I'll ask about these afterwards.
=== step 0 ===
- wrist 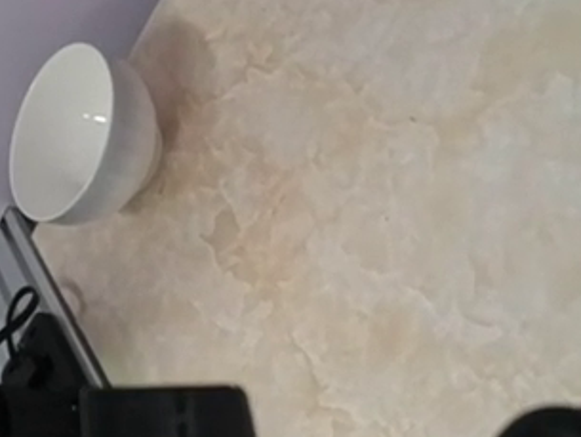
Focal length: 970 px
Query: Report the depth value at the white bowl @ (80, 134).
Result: around 64.1cm
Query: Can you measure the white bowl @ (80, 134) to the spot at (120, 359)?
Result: around 15.4cm
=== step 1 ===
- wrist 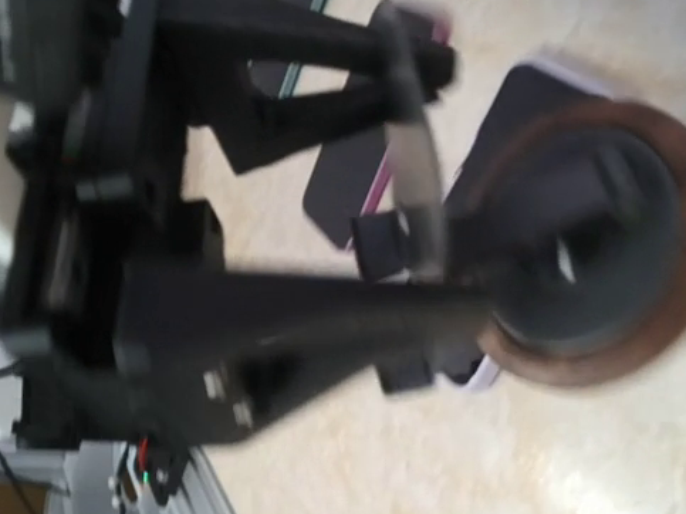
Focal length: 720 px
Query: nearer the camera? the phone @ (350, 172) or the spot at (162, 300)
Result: the spot at (162, 300)
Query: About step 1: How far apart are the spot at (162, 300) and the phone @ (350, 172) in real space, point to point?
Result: around 30.9cm
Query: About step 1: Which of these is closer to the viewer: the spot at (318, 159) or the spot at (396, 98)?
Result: the spot at (396, 98)
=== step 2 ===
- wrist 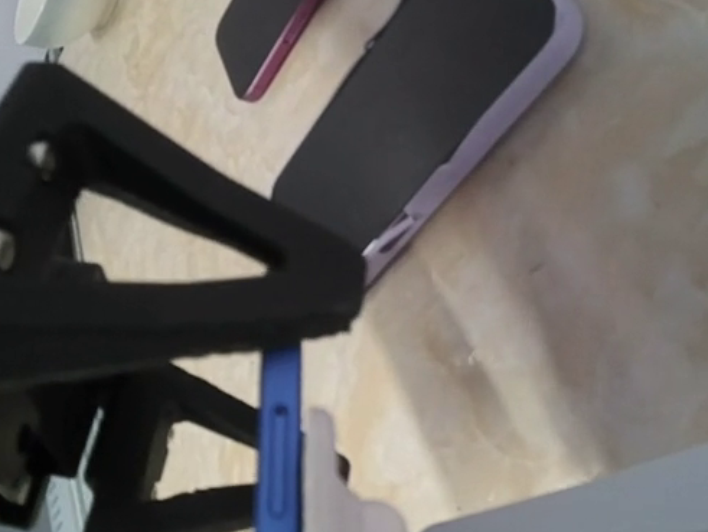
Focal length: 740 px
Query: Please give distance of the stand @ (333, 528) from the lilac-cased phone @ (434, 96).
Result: around 18.0cm
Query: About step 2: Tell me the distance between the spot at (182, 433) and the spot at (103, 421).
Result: around 16.7cm
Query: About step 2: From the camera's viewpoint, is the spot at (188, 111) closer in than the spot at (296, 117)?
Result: nope
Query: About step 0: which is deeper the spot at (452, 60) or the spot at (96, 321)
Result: the spot at (96, 321)
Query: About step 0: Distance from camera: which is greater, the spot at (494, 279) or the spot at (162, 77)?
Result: the spot at (162, 77)
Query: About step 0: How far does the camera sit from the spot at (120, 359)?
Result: around 61.0cm
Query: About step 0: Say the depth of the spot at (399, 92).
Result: around 49.3cm
